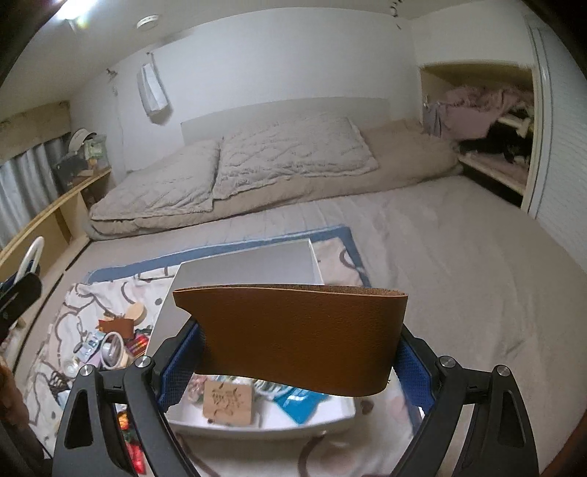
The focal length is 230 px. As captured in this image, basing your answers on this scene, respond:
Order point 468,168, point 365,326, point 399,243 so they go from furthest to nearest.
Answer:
point 468,168 > point 399,243 > point 365,326

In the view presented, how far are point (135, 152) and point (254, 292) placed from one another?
3.923ft

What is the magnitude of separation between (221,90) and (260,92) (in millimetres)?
179

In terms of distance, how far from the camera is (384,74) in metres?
0.786

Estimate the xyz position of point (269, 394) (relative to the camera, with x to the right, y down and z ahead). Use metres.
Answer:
(-0.030, 0.192, 0.253)

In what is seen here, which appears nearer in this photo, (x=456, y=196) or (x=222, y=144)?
(x=456, y=196)

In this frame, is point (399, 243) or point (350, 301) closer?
point (350, 301)

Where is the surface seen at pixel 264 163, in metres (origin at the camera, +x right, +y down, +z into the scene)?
(-0.100, -0.299, 0.751)

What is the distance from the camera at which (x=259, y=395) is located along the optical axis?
25.1cm

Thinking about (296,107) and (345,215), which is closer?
(345,215)

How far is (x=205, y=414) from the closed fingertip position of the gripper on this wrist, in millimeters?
226

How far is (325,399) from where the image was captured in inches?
9.48

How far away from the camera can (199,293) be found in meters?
0.093

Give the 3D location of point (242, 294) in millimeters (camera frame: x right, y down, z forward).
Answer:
(-21, 19, 90)

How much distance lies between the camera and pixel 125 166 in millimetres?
874

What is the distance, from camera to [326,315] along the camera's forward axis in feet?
0.279

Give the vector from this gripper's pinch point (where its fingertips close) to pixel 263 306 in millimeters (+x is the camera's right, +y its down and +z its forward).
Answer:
(-13, -13, -40)

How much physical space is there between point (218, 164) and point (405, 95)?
940mm

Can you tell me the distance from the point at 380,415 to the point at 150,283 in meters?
0.546

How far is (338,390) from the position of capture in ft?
0.287

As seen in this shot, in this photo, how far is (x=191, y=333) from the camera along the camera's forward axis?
87 millimetres

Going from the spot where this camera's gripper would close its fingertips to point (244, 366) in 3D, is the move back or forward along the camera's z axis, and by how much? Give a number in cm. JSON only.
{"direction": "back", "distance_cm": 3.4}

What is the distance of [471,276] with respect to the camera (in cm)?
36.7

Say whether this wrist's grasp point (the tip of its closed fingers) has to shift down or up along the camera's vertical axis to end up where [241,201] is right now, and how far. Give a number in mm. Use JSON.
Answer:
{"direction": "up", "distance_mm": 195}

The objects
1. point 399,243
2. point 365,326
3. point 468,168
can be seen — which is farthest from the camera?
point 468,168

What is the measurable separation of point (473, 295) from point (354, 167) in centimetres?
59.9

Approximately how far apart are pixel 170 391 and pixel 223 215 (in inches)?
28.22
